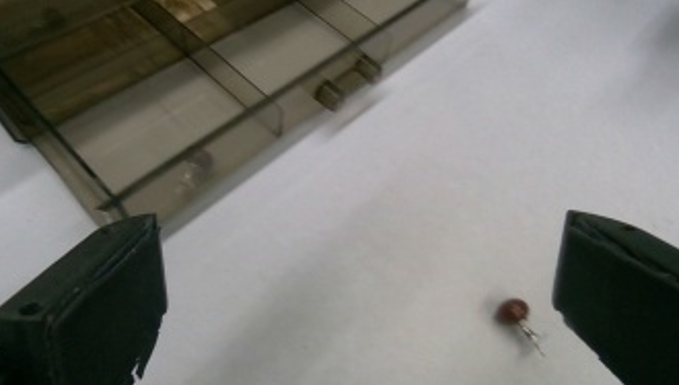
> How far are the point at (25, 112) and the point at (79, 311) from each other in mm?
142 mm
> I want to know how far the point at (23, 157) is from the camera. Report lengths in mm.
173 mm
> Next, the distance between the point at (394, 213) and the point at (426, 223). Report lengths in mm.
14 mm
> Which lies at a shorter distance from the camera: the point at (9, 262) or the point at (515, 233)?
the point at (9, 262)
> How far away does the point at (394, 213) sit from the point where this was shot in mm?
183 mm
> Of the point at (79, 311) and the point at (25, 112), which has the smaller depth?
the point at (79, 311)
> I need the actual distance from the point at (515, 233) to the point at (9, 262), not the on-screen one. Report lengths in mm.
192 mm
